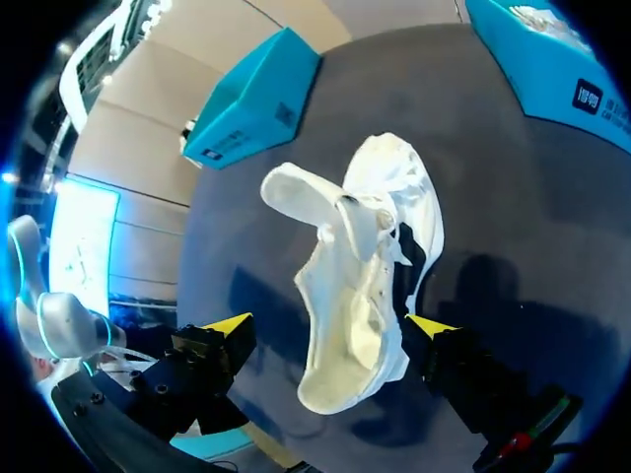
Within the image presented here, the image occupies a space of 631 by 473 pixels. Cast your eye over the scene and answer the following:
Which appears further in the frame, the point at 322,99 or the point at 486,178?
the point at 322,99

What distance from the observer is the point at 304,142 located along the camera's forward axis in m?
0.355

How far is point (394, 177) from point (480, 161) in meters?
0.124

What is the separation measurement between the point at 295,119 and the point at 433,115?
0.871ft

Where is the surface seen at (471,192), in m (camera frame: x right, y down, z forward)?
(0.160, -0.056, 0.190)

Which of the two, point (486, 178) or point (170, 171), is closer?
point (486, 178)

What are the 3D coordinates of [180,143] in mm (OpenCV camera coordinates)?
(-1342, -895, 1365)

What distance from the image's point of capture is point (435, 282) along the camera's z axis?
20.3cm

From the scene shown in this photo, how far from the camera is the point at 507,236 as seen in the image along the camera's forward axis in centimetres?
16.1

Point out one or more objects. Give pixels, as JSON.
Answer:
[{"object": "shoe", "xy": [361, 286]}]

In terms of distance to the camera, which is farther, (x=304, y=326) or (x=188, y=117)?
(x=188, y=117)

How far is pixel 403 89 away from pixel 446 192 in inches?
7.70

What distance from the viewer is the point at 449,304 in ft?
0.622

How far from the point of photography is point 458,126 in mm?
202

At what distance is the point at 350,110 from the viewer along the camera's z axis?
306 millimetres

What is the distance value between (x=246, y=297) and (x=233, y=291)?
0.192ft

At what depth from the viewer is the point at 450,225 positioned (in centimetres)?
20.2

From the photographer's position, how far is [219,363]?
0.066 metres
